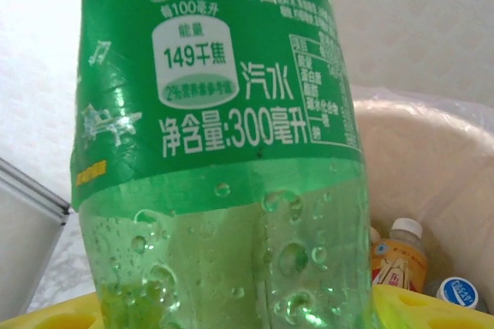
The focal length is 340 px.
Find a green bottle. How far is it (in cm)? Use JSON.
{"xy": [220, 193], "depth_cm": 6.1}
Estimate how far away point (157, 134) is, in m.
0.06
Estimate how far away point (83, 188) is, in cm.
6.6
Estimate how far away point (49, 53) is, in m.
0.47
